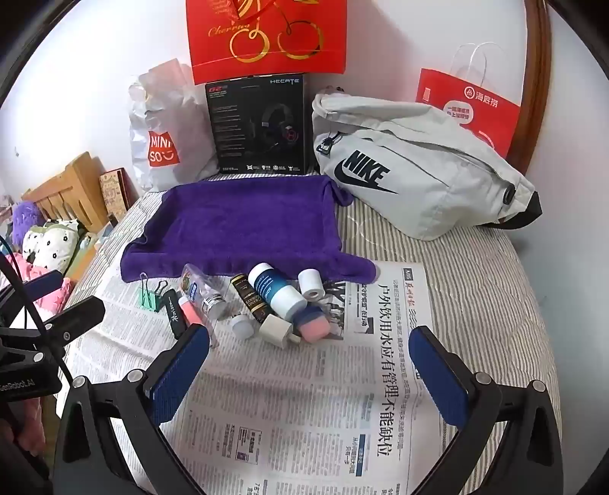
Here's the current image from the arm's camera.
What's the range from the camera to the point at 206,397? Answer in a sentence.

The distance from the camera to the point at 206,397 is 20.0 centimeters.

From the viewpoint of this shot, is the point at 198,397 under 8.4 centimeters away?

No.

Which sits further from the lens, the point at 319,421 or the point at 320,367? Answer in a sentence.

Of the point at 320,367 and the point at 319,421, the more remote from the camera is the point at 320,367.

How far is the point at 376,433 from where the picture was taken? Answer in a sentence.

Along the camera's viewing axis, the point at 376,433 is 18.0 centimeters out.

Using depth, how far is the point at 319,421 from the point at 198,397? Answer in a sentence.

The distance from the point at 319,421 to the point at 198,397 is 13.1 centimeters.

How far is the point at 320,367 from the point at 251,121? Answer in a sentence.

A straight line from the point at 320,367 to the point at 251,121 would be 46.3 centimeters long.

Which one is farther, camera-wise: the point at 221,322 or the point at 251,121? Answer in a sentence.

Of the point at 221,322 and the point at 251,121, the one farther from the camera is the point at 251,121.

